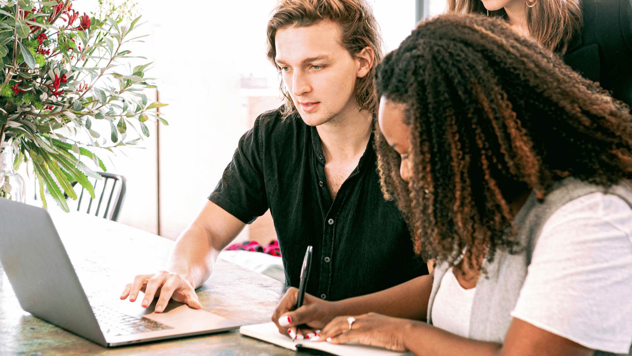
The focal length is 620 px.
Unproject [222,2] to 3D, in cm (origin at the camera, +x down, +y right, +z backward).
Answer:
(-107, -58, -379)

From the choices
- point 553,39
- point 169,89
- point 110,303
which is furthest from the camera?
point 169,89

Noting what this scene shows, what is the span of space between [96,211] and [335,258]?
1.75m

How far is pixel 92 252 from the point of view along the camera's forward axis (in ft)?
5.41

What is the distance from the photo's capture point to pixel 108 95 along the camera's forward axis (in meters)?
1.49

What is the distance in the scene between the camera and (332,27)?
1.57 m

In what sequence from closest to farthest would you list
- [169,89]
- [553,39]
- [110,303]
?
[110,303], [553,39], [169,89]

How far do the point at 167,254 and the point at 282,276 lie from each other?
95 centimetres

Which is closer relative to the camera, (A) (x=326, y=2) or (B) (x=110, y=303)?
(B) (x=110, y=303)

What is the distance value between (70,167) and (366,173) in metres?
0.72

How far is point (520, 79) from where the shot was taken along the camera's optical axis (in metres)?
0.83

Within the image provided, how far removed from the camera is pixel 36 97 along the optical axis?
1.38 m

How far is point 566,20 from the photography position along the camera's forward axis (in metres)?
1.57

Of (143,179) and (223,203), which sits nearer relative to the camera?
(223,203)

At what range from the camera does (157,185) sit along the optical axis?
400 cm

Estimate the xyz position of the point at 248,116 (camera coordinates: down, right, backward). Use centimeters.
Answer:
(-39, -43, -391)

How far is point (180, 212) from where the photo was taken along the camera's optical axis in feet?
12.7

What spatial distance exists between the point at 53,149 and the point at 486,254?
1032mm

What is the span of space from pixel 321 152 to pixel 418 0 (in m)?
2.51

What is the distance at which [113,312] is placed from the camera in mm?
1135

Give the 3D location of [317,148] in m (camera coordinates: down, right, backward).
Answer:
(-0.08, 0.00, -1.61)

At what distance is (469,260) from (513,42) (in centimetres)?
32

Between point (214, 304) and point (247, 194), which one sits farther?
point (247, 194)
